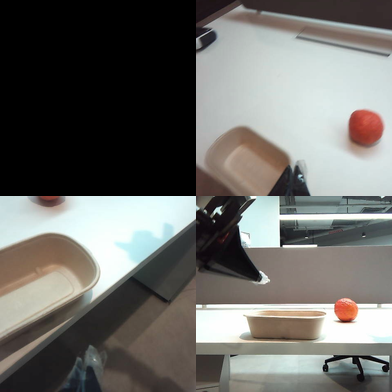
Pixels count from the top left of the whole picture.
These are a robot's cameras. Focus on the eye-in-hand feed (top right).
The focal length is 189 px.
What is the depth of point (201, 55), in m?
0.771
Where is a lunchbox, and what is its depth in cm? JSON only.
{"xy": [245, 160], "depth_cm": 42.8}
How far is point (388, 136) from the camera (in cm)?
43.3
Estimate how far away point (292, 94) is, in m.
0.558
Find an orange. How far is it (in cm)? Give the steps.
Location: (366, 127)
Opposite edges: (348, 128), (383, 128)
Span in the image = 383 - 348 = 35 px
Physical span ≈ 7.1 cm
Distance = focal length * physical span / span in the image = 189 * 7.1 / 35 = 38.3 cm
